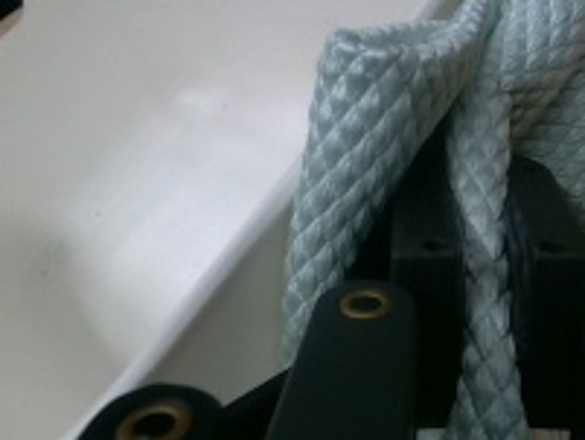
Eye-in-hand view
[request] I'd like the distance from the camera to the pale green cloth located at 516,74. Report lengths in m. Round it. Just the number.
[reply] 0.09
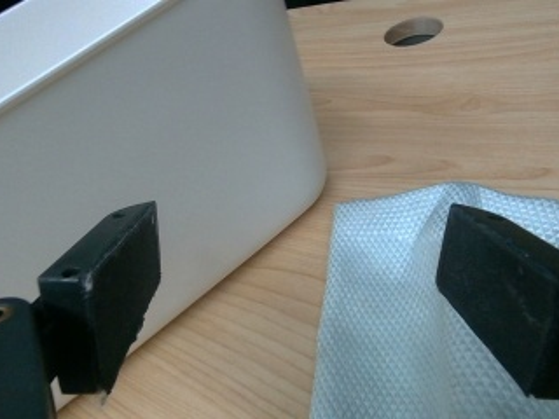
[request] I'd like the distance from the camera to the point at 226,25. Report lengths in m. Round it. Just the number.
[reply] 0.15
